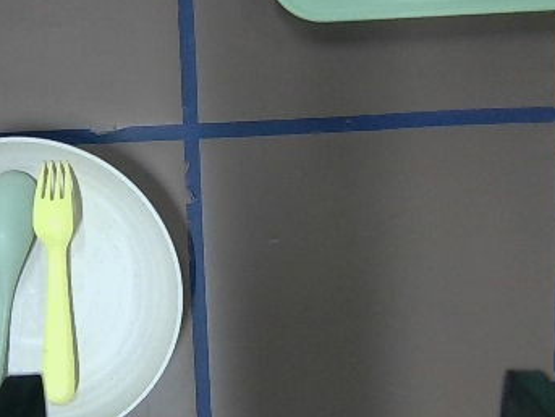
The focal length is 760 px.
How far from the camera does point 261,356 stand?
0.501 m

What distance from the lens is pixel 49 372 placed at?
0.479m

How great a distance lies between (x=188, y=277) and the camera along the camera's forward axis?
1.612ft

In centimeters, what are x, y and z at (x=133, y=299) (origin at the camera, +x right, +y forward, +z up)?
(-9.3, 48.6, -5.9)

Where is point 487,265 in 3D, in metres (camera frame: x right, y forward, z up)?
(0.136, 0.504, -0.037)

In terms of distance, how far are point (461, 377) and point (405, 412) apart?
0.145ft

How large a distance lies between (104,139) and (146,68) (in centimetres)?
5.2

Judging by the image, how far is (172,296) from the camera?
478 mm

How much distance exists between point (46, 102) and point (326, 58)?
178 mm

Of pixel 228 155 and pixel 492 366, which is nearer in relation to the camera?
pixel 228 155

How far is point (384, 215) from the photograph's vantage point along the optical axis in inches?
19.44

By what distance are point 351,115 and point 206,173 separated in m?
0.099

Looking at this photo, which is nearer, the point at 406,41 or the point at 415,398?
the point at 406,41

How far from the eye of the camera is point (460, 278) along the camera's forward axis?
50.4 cm

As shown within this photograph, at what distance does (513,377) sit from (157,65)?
14.43 inches

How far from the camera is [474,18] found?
48.1 cm

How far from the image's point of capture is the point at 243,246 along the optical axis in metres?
0.490

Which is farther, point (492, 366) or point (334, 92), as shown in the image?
point (492, 366)

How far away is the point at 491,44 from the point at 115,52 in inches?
9.20

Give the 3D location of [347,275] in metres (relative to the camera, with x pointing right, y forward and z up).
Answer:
(0.045, 0.498, -0.044)

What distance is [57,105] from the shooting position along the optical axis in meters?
0.469
